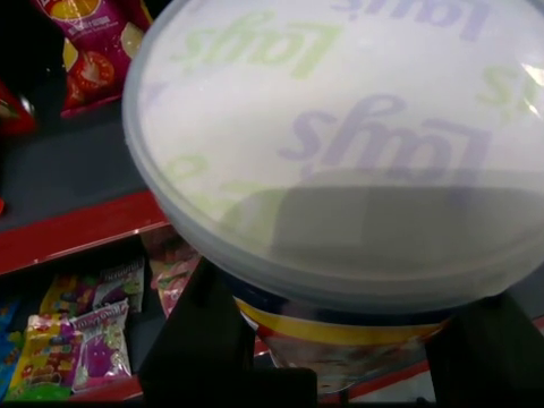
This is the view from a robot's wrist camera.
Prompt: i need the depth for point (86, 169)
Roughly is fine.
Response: 41 centimetres

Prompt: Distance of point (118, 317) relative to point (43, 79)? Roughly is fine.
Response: 43 centimetres

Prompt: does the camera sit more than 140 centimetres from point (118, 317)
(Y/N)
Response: N

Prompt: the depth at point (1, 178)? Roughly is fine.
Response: 43 centimetres

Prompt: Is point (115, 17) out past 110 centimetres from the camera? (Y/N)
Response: N

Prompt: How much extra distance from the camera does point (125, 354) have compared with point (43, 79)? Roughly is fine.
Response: 13 centimetres

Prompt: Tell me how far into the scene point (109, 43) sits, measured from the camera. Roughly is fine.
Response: 45 centimetres

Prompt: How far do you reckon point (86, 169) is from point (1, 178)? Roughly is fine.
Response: 10 centimetres

